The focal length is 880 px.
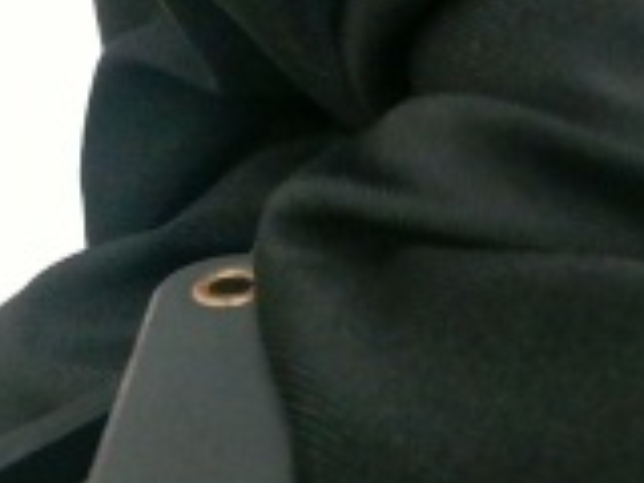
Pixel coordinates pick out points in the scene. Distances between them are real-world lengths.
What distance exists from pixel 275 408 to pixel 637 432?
0.03 metres

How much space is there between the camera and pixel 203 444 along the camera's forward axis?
0.214ft

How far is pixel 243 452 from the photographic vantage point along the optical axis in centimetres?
6.4

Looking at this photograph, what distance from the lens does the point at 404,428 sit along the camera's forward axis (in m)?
0.06

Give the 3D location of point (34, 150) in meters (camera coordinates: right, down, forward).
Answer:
(-0.101, -0.033, 0.341)

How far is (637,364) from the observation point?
57 millimetres

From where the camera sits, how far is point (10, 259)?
0.32 meters

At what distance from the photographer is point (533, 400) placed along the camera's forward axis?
2.31 inches

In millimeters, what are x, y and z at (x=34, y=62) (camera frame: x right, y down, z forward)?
(-107, -69, 360)

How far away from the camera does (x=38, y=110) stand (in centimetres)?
34.9

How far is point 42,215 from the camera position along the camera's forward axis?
329 mm

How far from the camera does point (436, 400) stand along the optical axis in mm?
61

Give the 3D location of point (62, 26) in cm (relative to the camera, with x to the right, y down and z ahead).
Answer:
(-9.9, -8.5, 36.7)
